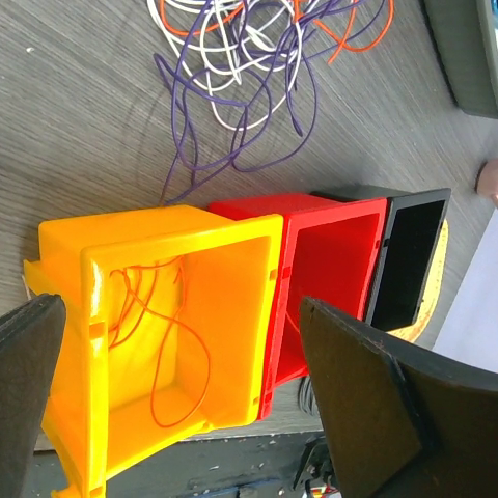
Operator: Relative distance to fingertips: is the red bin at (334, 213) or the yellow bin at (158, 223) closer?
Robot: yellow bin
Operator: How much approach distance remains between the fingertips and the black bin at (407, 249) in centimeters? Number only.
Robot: 17.2
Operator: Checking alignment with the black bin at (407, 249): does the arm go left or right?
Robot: right
